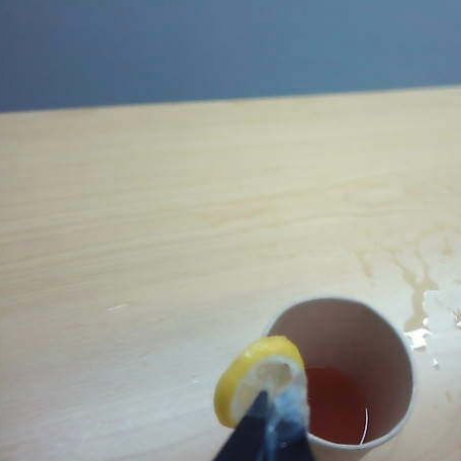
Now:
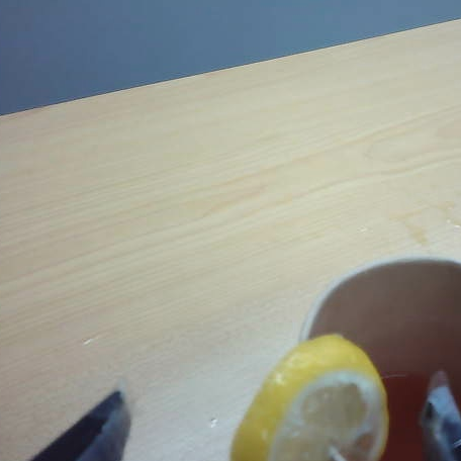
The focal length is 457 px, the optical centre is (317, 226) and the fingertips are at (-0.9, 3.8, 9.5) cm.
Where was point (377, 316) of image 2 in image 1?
[313, 328]
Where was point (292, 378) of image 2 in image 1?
[254, 354]
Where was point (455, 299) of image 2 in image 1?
[361, 327]
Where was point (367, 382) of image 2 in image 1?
[294, 364]
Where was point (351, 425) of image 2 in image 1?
[281, 384]
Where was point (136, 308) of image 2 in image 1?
[152, 290]
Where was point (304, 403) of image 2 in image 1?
[258, 368]
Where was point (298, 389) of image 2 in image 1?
[256, 361]
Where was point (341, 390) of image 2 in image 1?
[279, 366]
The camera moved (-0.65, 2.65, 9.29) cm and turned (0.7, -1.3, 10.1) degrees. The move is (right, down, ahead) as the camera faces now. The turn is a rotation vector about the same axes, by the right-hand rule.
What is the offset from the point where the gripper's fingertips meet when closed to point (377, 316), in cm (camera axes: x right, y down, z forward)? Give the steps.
Same point in image 1: (313, 328)
Lens distortion: small
Without the rotation = (313, 328) rotated by (-0.7, 1.3, -10.1) degrees = (342, 332)
Shift in x = 342 - 377 = -35 px
Pixels from centre = 342 - 317 = 25 px
Depth = (focal length * move right - pixels from centre * move ahead) / shift = (457 * (-0.65) - 25 * 9.29) / (-35) = (-297.05 - 232.25) / (-35) = -529.3 / (-35) = 15.1 cm
Right of the camera = (x - centre x) * depth / focal length = (377 - 317) * 15.1 / 457 = 2.0 cm
Down from the camera = (y - centre y) * depth / focal length = (316 - 226) * 15.1 / 457 = 3.0 cm
Offset = (right, down, depth) - fingertips = (2.0, 3.0, 15.1) - (-0.9, 3.8, 9.5) = (2.9, -0.8, 5.6) cm
If I closed now, would that point be between the fingertips? no
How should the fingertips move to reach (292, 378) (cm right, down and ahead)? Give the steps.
Same point in image 1: (254, 354)
Lens distortion: small, but the shift is too small to rely on once the turn is undone
Estimated depth ~ 10.1 cm
Right of the camera = (x - centre x) * depth / focal length = (292 - 317) * 10.1 / 457 = -0.6 cm
Down from the camera = (y - centre y) * depth / focal length = (378 - 226) * 10.1 / 457 = 3.4 cm
Offset = (right, down, depth) - fingertips = (-0.6, 3.4, 10.1) - (-0.9, 3.8, 9.5) = (0.3, -0.4, 0.6) cm
If I closed now, would that point be between the fingertips? maybe
